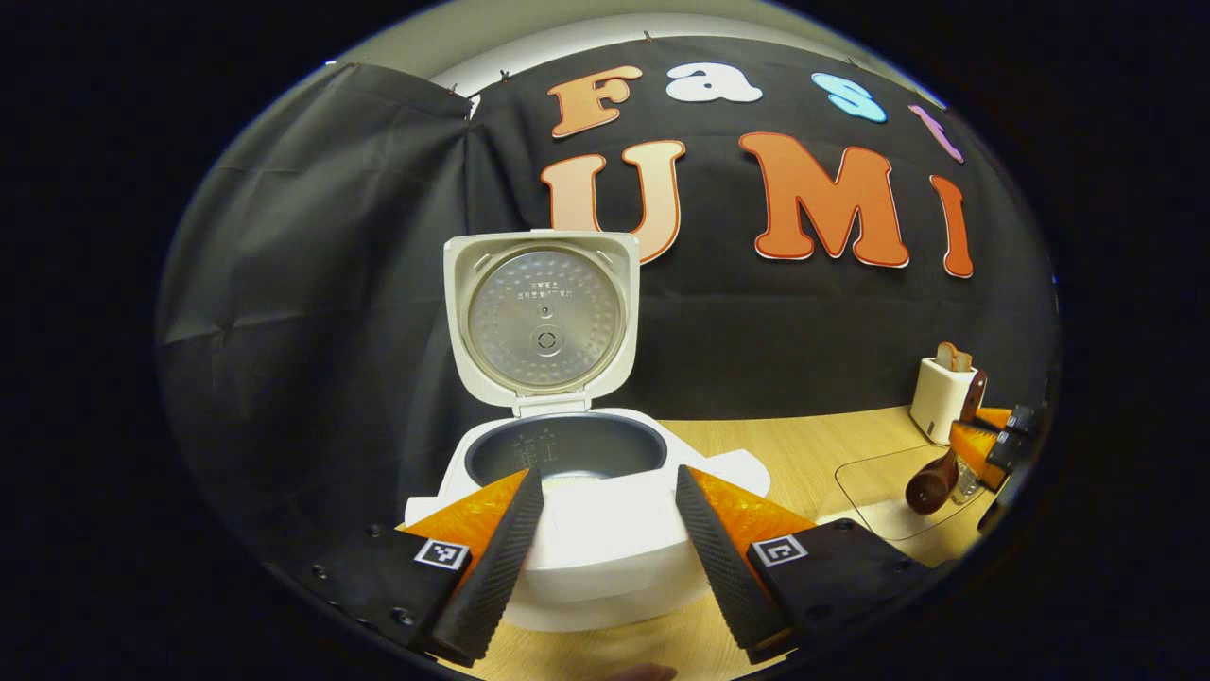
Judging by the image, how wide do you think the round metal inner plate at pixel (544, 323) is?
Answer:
19.1 cm
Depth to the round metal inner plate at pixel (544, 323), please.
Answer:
36.5 cm
